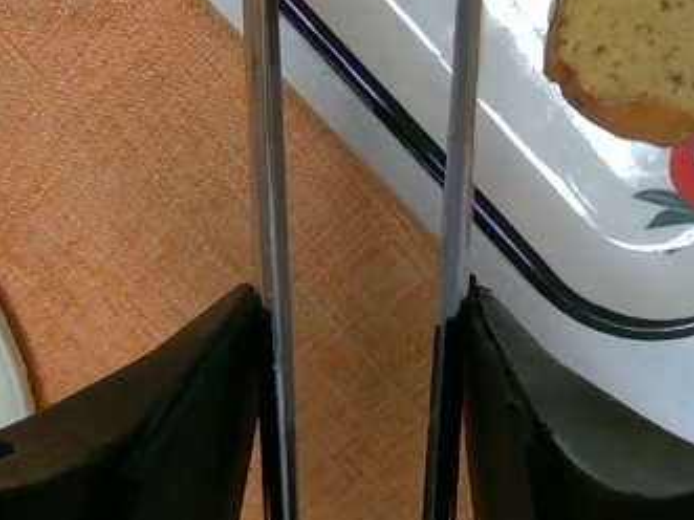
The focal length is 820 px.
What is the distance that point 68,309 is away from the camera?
10.50 inches

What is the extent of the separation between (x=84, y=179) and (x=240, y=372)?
0.155 m

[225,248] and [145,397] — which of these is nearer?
[145,397]

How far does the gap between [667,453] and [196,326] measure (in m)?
0.070

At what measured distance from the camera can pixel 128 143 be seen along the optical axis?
0.248 m

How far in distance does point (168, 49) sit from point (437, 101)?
80mm

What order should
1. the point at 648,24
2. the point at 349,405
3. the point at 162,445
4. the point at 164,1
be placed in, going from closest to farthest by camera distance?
the point at 162,445
the point at 648,24
the point at 164,1
the point at 349,405

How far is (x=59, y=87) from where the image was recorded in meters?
0.248

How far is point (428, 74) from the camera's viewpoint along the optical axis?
9.50 inches

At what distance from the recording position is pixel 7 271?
26.6 centimetres

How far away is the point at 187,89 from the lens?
23.9 cm

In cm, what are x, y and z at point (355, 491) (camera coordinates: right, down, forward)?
(0.3, 7.3, 26.6)

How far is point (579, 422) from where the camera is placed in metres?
0.085

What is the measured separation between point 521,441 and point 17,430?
5.1 cm

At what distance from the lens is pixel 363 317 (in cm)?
24.9

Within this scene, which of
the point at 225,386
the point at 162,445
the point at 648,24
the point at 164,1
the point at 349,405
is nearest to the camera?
the point at 162,445

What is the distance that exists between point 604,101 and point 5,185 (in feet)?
0.596

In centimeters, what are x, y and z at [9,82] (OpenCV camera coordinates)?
(-10.1, -5.4, 25.0)

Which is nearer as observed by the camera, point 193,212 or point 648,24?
point 648,24

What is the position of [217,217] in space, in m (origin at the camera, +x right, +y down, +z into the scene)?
(-0.039, -0.013, 0.249)

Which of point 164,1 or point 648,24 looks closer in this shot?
point 648,24

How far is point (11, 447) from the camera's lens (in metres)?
0.079

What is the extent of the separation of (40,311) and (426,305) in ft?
0.405
